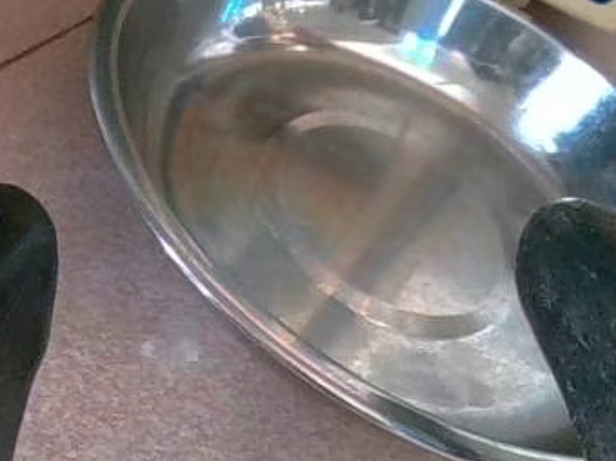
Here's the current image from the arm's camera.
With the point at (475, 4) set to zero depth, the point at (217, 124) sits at -3 centimetres.
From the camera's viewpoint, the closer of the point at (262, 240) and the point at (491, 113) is the point at (262, 240).
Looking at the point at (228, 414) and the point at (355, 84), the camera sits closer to the point at (228, 414).
